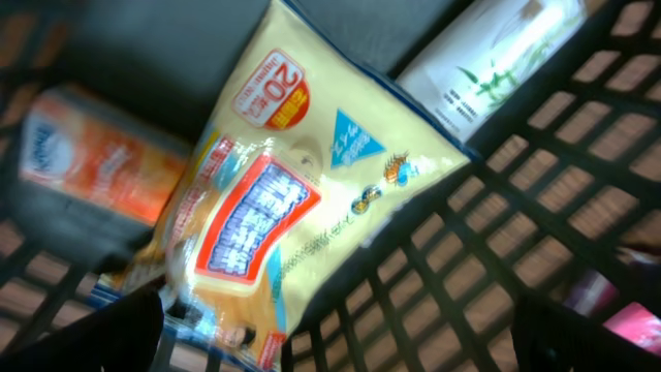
State the lateral offset of the snack bag near (320, 153) with respect to the gripper tips. (in cm) 0.5 cm to the left
State the lateral offset of the basket near (529, 217) with respect to the gripper tips. (in cm) 11.0 cm to the right
how far is the snack bag near (320, 153) off the gripper line vertically in the hand cam
(in cm) 0.8 cm up
